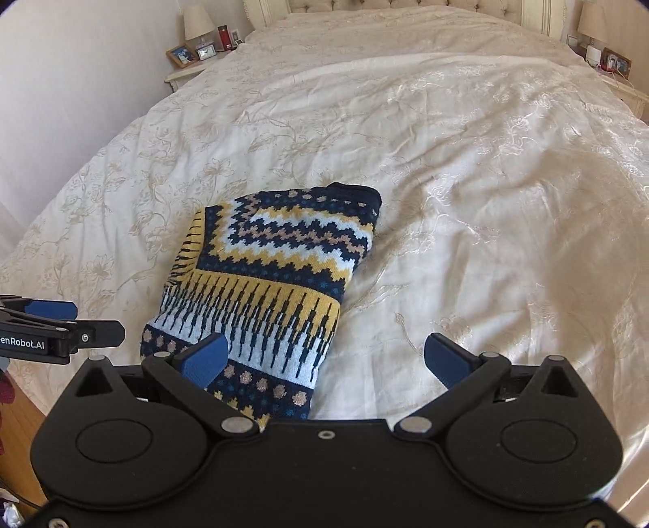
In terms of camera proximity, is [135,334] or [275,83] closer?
[135,334]

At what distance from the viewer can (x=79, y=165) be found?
1088mm

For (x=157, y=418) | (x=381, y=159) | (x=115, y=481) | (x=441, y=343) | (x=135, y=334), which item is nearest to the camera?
(x=115, y=481)

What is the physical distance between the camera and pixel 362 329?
28.2 cm

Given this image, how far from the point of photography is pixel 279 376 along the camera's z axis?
9.50 inches

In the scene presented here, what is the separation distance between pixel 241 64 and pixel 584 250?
3.853 feet

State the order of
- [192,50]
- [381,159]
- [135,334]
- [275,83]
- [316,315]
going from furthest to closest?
[192,50] → [275,83] → [381,159] → [135,334] → [316,315]

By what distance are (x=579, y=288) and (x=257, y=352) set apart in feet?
1.102

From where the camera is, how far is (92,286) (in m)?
0.381

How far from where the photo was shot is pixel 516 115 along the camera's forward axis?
0.459m

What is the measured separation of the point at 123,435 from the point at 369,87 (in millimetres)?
731

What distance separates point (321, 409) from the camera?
0.245 meters

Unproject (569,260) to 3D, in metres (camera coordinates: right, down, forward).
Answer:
(0.275, -0.007, 0.263)

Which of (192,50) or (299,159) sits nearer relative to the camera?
(299,159)

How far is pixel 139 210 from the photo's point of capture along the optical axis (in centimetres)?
46.0

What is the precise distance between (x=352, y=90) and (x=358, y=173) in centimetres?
32.3

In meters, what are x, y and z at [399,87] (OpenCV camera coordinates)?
(0.157, -0.394, 0.566)

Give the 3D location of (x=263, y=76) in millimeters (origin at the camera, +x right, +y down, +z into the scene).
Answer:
(-204, -598, 801)

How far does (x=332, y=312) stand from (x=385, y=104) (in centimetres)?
45.9

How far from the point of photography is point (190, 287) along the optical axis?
0.312 m

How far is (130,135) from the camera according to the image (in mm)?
664

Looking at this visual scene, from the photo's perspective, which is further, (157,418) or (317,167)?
(317,167)

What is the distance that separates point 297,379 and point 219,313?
107 mm
